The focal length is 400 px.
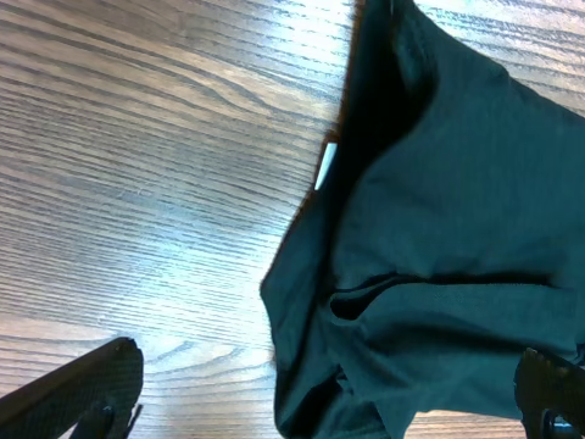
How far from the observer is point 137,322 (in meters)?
0.238

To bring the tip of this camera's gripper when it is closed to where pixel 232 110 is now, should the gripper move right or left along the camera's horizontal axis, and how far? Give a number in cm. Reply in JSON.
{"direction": "left", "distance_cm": 3.6}

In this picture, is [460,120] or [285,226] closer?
[460,120]

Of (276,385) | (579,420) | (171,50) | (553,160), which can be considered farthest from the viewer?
(276,385)

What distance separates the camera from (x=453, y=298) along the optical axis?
0.737ft

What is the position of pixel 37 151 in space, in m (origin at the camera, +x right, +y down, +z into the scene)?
(-0.114, -0.031, 0.189)

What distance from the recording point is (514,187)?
205mm

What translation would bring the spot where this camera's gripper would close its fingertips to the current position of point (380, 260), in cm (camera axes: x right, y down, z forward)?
(3.9, -1.2, 11.3)

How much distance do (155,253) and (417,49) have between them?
16.5 centimetres

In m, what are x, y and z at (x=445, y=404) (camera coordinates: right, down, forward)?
(0.114, 0.137, 0.282)

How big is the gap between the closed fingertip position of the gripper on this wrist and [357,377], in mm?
151

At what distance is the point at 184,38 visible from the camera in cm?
17.1

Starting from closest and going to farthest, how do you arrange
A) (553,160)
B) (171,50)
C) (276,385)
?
(171,50)
(553,160)
(276,385)

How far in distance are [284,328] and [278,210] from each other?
7.2cm

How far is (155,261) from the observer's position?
0.220m

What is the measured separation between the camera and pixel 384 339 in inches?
8.99

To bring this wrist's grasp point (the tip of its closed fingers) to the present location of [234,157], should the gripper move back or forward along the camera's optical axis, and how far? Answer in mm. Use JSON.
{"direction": "forward", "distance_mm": 102}

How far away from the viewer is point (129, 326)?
23.9cm

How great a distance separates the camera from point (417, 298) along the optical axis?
0.725 feet

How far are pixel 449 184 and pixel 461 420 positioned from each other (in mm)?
221

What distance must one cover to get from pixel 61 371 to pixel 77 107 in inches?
5.48

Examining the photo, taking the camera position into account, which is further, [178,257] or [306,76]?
[178,257]

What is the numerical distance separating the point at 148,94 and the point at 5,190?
0.083 m

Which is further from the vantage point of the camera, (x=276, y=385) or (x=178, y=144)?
(x=276, y=385)

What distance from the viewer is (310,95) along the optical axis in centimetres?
18.5

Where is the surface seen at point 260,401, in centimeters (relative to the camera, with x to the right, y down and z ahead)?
(-2.2, 12.7, 27.8)

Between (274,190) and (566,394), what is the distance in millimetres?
156
